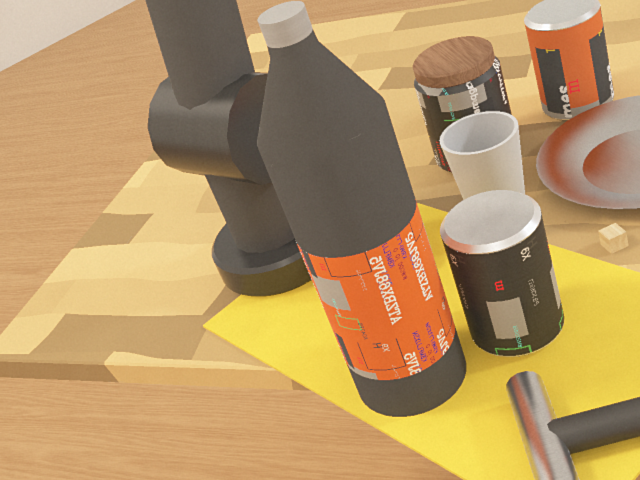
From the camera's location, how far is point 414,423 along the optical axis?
2.263ft

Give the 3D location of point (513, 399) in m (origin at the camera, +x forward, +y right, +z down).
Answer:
(0.650, 0.135, 0.111)

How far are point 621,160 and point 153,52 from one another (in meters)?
2.740

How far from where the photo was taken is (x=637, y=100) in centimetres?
92.1

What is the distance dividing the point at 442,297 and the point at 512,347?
0.074 metres

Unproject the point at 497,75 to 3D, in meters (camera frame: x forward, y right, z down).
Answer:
(0.891, 0.170, -0.157)

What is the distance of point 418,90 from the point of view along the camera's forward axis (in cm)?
90.8

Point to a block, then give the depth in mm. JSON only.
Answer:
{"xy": [613, 238], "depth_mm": 768}

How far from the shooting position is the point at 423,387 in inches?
26.84

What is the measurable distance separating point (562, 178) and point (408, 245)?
0.295 meters

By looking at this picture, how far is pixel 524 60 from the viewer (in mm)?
1099

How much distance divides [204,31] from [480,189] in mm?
268

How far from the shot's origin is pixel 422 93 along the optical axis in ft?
2.958

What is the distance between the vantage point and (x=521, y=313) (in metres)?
0.682

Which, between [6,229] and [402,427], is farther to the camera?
[6,229]

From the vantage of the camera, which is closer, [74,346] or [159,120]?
[159,120]

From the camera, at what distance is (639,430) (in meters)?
0.604

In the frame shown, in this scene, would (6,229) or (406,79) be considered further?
(6,229)
